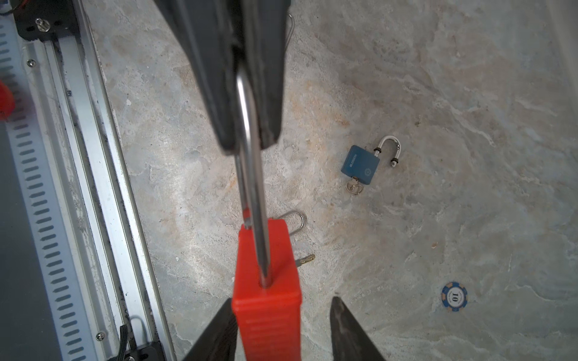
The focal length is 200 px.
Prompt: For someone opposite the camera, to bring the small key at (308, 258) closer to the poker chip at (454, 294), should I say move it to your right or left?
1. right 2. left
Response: 2

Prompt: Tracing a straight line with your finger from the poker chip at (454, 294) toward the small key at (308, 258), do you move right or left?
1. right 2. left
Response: 2

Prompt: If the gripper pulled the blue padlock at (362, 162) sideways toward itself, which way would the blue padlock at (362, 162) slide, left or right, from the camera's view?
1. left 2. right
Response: 1

